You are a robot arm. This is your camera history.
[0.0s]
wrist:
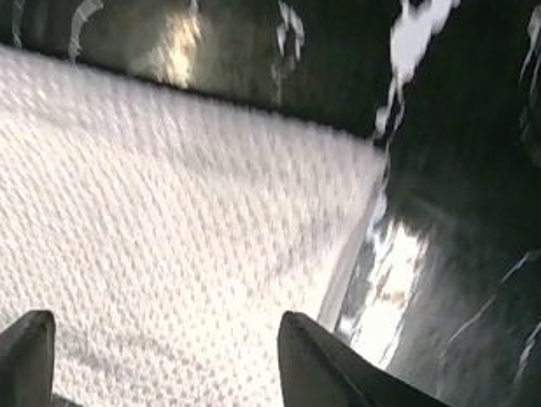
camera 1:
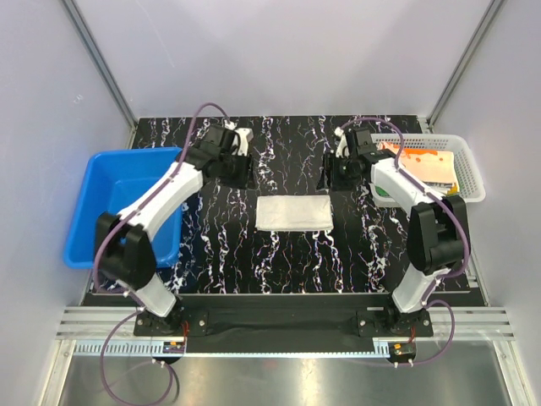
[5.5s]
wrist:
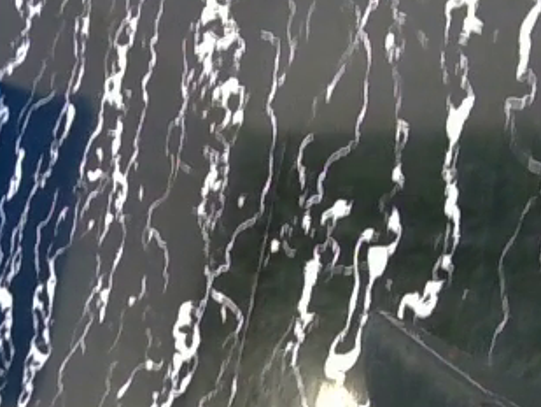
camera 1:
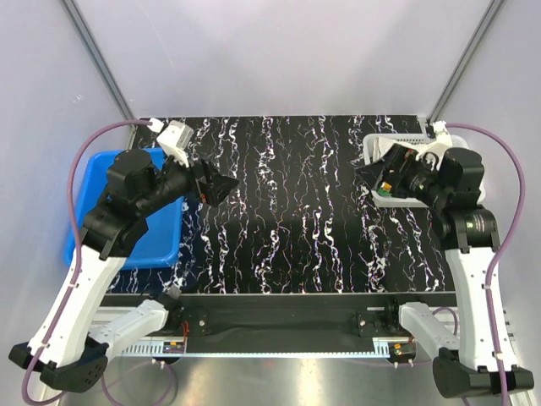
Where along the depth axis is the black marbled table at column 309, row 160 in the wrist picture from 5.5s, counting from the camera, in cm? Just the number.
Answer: 53.0
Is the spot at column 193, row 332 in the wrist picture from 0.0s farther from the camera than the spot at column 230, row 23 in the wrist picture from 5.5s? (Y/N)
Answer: N
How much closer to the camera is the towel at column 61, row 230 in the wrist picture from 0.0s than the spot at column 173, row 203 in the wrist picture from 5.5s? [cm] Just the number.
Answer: 33.0
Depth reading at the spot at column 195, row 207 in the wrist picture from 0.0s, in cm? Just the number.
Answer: 23.3
